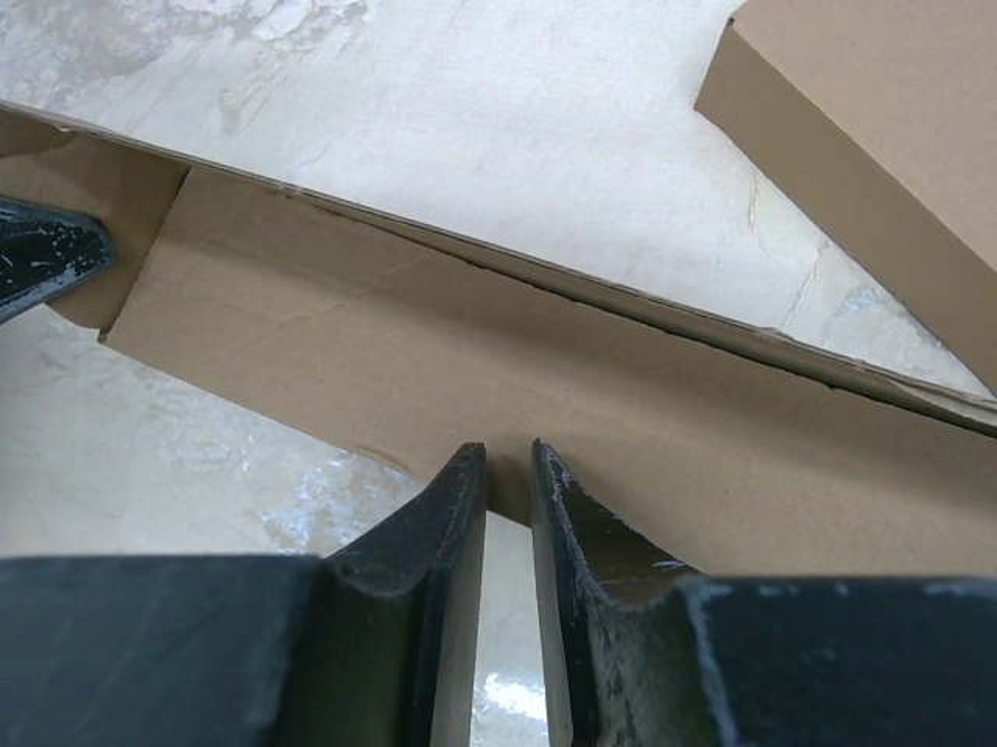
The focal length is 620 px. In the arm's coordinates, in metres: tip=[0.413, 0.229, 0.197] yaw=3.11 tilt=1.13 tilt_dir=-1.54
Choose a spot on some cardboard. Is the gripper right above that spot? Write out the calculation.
Cardboard: at (860, 101)
Going straight down, the gripper lands at: (507, 458)
Error right in the picture: about 0.149 m
Error up in the picture: about 0.177 m
Picture right, in the arm's axes = (cos(yaw), sin(yaw)) = (cos(3.11), sin(3.11)) = (-1.000, 0.032)
Picture up, in the arm's axes = (-sin(yaw), cos(yaw)) = (-0.032, -1.000)
Move = error right * picture right + error up * picture up = 0.149 * (-1.000, 0.032) + 0.177 * (-0.032, -1.000) = (-0.155, -0.172) m
Target = tip + move = (0.413, 0.229) + (-0.155, -0.172) = (0.258, 0.057) m
Distance to move = sqrt((-0.155)^2 + (-0.172)^2) = 0.232 m
Lined up (within 0.02 m)? 0.232 >= 0.02, so no
